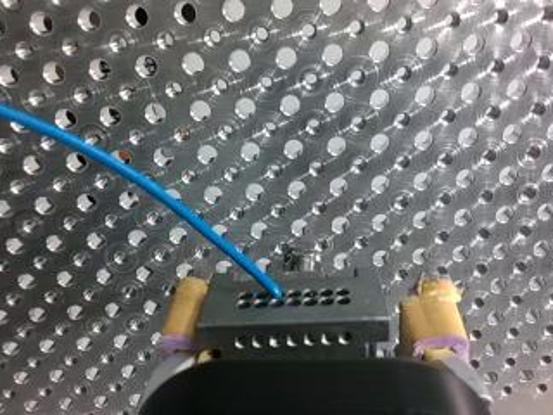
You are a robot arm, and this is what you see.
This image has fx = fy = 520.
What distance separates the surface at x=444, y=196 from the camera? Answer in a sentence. The distance from the camera to the surface at x=444, y=196 is 245 mm.
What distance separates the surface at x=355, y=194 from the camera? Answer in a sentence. The distance from the camera to the surface at x=355, y=194 is 246 mm.
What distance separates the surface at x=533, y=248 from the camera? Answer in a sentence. The distance from the camera to the surface at x=533, y=248 is 253 mm.
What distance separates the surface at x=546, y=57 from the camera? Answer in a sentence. The distance from the camera to the surface at x=546, y=57 is 219 mm.
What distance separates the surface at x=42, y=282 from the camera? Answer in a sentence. The distance from the camera to the surface at x=42, y=282 is 271 mm.
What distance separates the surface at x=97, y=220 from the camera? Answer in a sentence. The distance from the camera to the surface at x=97, y=220 is 257 mm.
